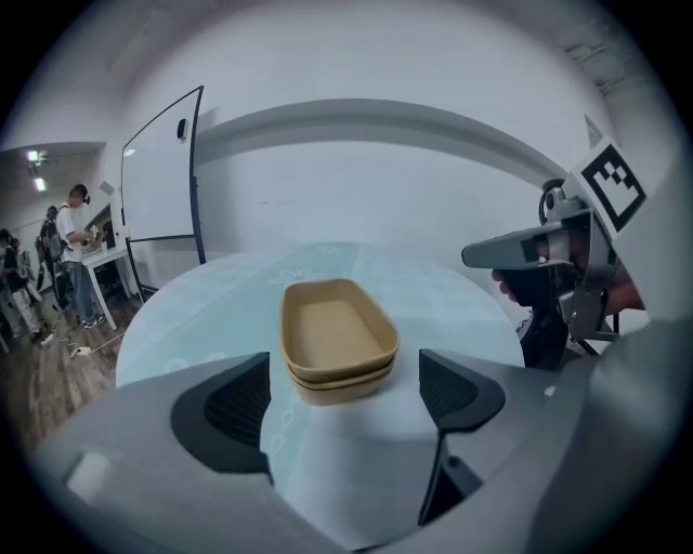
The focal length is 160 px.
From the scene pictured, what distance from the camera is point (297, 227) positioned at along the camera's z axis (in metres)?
0.960

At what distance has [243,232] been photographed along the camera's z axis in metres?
1.005

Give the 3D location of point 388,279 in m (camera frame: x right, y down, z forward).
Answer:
(0.124, 0.018, 0.477)

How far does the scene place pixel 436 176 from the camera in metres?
0.768

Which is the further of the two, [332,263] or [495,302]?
[332,263]

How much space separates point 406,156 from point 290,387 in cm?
105.1

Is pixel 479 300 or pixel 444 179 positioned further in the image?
pixel 444 179

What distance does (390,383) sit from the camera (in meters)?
0.172

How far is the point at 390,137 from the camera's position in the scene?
2.373 ft

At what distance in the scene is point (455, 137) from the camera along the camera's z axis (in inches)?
26.25

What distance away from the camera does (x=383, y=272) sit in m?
0.535

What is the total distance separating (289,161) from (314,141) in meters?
0.187

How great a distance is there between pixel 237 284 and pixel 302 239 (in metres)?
0.632

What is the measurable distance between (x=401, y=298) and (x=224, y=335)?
0.365 metres

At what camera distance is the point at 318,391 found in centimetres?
11.5

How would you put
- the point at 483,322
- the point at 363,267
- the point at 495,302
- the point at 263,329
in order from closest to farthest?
the point at 263,329 → the point at 483,322 → the point at 495,302 → the point at 363,267

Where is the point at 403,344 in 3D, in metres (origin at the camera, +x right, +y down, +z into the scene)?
(0.088, 0.110, 0.235)

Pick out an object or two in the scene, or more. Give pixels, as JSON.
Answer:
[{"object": "whiteboard", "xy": [162, 179]}]
